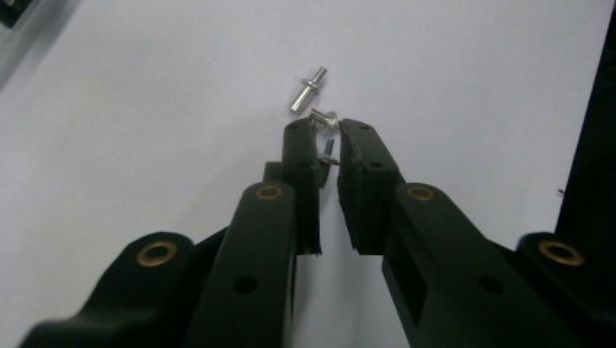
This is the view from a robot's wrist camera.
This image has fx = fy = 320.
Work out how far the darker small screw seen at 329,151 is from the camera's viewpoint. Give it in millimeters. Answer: 113 mm
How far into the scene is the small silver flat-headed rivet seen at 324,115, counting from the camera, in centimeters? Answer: 12.2 cm
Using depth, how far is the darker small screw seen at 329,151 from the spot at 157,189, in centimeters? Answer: 6.2 cm
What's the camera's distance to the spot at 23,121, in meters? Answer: 0.110 m
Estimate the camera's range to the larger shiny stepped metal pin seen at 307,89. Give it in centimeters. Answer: 12.4 cm
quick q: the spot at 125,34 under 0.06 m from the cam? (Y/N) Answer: N
